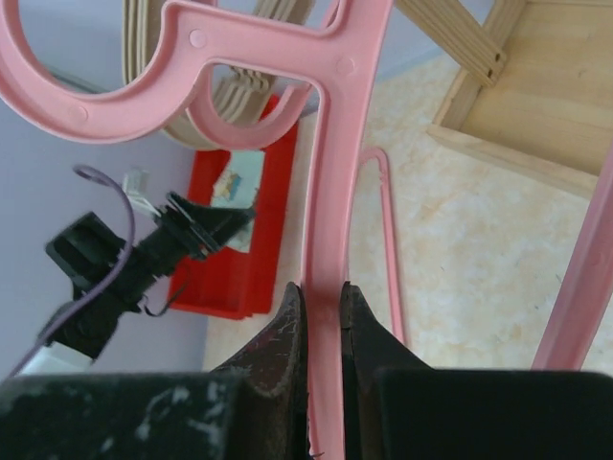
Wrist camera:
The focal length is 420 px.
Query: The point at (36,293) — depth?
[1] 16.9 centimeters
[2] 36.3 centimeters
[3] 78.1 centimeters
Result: [3]
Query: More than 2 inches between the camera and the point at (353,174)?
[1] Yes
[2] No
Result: [1]
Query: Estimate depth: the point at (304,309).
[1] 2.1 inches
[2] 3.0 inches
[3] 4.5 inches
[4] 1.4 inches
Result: [3]
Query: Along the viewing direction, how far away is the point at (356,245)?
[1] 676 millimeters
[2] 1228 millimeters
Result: [1]
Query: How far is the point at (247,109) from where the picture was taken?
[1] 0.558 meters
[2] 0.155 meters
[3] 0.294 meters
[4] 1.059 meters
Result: [3]
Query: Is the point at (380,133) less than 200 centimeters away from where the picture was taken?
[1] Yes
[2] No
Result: [1]
